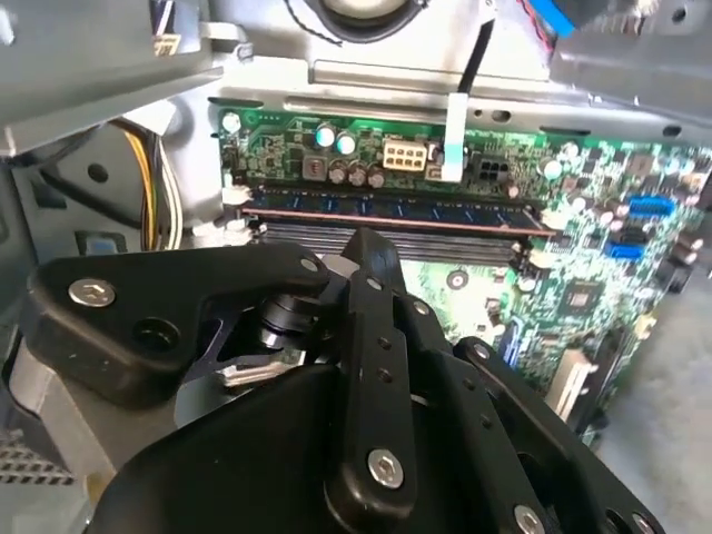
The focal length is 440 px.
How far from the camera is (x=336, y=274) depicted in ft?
0.40

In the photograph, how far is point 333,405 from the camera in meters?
0.08

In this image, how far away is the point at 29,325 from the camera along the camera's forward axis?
0.212ft

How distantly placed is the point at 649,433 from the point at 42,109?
0.32 metres

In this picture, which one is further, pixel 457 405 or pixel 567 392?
pixel 567 392

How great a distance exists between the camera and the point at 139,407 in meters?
0.07

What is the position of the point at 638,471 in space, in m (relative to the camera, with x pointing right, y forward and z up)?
(0.170, 0.261, -0.123)

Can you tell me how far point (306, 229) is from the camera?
215 mm

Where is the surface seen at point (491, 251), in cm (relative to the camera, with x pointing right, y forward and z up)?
(6.9, 22.3, 0.7)

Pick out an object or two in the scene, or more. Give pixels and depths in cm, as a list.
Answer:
- ram (389, 213): 19.1 cm

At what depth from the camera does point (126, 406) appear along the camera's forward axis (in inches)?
2.57

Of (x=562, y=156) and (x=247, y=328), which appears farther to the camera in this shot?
(x=562, y=156)

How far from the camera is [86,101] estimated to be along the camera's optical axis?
0.306ft

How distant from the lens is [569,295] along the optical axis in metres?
0.24

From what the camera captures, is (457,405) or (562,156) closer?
(457,405)

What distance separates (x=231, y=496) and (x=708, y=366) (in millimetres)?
252

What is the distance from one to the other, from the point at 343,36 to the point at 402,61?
29 millimetres

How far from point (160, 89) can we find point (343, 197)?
93 mm
